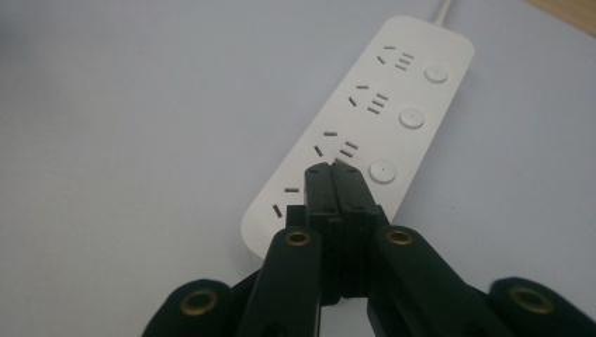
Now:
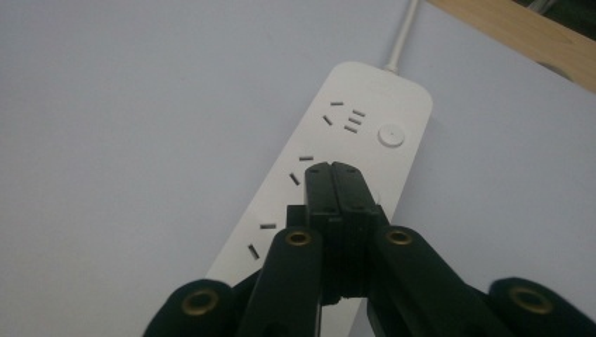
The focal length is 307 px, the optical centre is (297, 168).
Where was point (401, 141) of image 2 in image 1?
[444, 78]
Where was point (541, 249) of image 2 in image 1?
[570, 182]
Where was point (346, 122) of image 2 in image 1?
[397, 62]
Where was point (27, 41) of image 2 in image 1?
out of view
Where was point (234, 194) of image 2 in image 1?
[296, 122]
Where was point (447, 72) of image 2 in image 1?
[489, 34]
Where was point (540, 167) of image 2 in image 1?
[574, 117]
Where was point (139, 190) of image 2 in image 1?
[218, 115]
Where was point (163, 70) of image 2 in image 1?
[236, 26]
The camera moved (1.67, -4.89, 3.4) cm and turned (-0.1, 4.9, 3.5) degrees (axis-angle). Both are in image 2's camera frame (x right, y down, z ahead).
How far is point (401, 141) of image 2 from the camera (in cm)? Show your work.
Same point in image 1: (444, 78)
Lens distortion: small
With the camera's turn undone = (444, 78) rotated by (0.1, -4.9, -3.5) degrees = (408, 73)
Disparity in y = 73 - 141 = -68 px
Pixels from centre = 73 - 168 = -95 px
Depth = (focal length * move down - pixels from centre * move ahead) / disparity = (307 * (-4.89) - (-95) * 3.4) / (-68) = (-1501.23 - (-323)) / (-68) = -1178.23 / (-68) = 17.3 cm
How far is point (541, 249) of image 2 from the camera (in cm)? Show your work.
Same point in image 1: (570, 182)
Lens distortion: small
With the camera's turn undone = (570, 182) rotated by (0.1, -4.9, -3.5) degrees = (527, 166)
Disparity in y = 166 - 249 = -83 px
Pixels from centre = 166 - 168 = -2 px
Depth = (focal length * move down - pixels from centre * move ahead) / disparity = (307 * (-4.89) - (-2) * 3.4) / (-83) = (-1501.23 - (-6.8)) / (-83) = -1494.43 / (-83) = 18.0 cm
